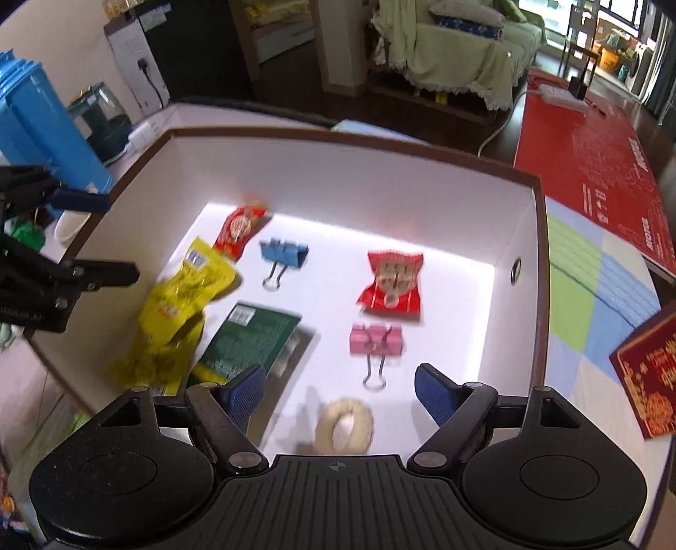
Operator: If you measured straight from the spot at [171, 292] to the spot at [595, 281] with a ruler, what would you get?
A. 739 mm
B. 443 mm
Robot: B.
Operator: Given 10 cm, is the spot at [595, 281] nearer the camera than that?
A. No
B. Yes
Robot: A.
